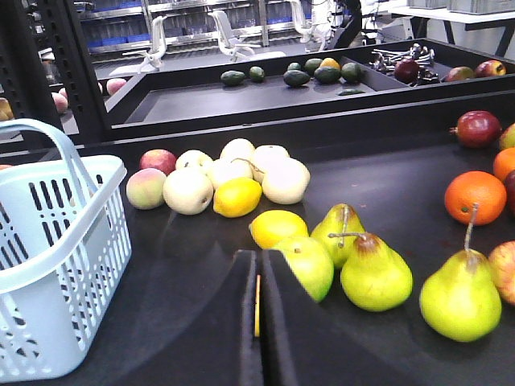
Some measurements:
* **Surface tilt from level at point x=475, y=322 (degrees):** 69
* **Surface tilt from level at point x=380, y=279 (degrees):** 56
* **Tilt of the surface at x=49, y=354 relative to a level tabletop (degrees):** 86
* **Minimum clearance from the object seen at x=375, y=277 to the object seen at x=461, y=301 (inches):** 0.5
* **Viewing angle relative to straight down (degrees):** 62
